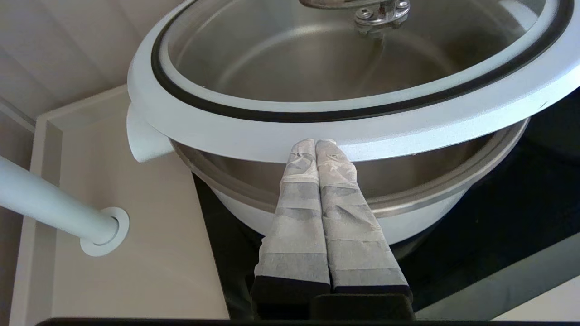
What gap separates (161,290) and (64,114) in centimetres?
29.6

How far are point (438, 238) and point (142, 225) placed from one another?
31.6 cm

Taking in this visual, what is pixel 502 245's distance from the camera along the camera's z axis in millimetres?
277

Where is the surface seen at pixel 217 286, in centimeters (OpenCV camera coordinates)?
(-7.1, 11.8, 28.9)

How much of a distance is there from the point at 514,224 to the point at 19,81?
61.7 centimetres

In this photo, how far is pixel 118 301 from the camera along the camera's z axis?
29.2cm

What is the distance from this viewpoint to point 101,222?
316 mm

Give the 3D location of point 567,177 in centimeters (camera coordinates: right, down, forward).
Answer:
(28.6, 1.1, 30.1)

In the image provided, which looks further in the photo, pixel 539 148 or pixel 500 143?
pixel 539 148

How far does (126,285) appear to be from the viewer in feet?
0.981

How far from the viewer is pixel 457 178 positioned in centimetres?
19.9

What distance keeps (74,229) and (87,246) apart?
4.2 cm

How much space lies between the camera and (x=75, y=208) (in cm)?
28.6

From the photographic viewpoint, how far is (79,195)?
365 mm

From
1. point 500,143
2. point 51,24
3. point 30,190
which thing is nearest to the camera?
point 500,143

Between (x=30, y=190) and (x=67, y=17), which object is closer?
(x=30, y=190)

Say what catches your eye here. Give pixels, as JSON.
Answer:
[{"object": "pot", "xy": [421, 219]}]

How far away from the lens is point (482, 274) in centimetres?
26.8
